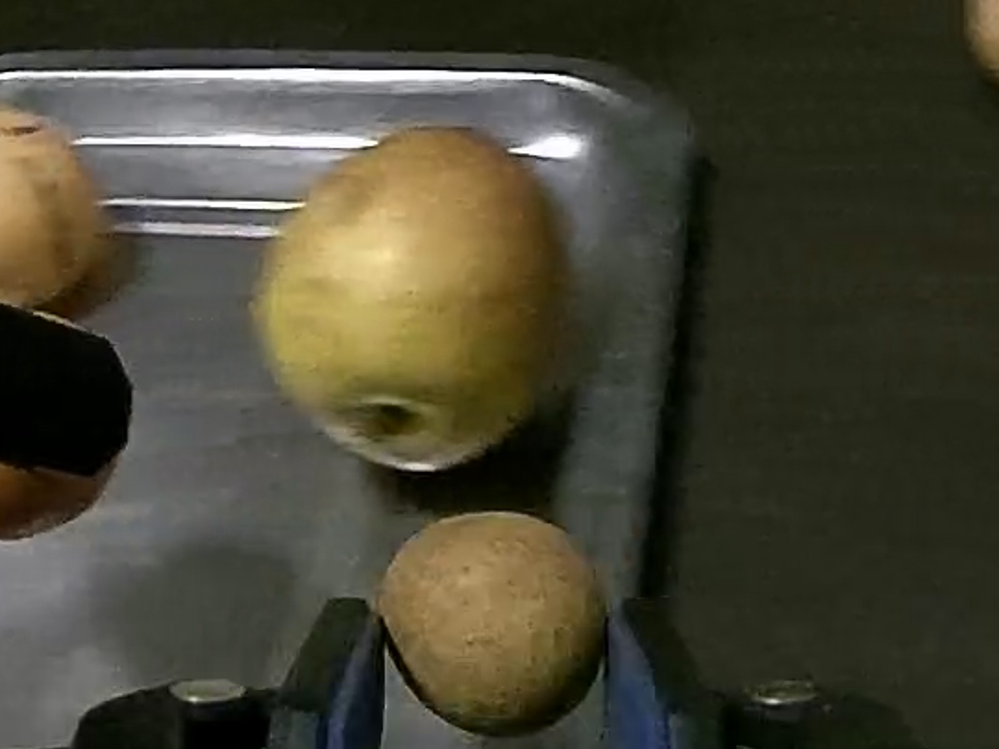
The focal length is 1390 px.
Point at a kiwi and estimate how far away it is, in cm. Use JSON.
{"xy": [493, 644], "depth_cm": 14.0}
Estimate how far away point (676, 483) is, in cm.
24.0
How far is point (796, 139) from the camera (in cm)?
31.5
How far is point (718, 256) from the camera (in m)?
0.285
